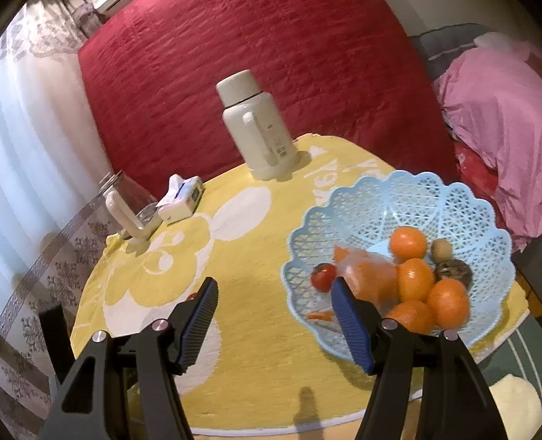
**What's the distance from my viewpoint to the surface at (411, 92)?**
approx. 0.790 meters

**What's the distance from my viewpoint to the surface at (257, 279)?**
approx. 0.280 meters

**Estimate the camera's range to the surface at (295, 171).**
approx. 0.465 meters

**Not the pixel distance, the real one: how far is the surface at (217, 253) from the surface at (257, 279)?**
approx. 0.110 meters

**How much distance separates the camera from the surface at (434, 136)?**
approx. 0.851 meters

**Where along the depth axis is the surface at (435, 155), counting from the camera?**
approx. 0.884 meters

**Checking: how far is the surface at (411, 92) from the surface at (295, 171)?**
approx. 0.883 meters

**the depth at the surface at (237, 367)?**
approx. 0.189 meters

